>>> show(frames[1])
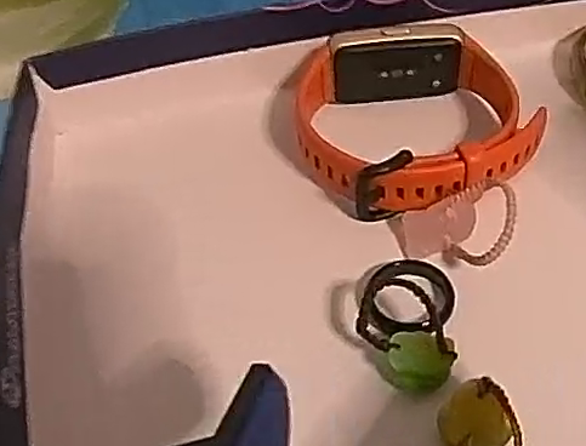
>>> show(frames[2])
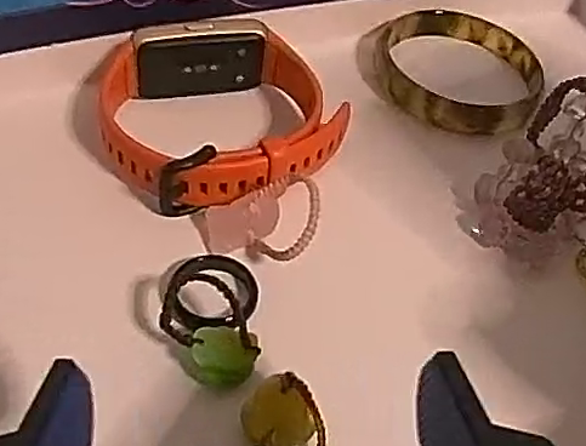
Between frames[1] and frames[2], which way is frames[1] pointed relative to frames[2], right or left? left
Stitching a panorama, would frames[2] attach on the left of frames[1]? no
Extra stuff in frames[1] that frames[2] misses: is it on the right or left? left
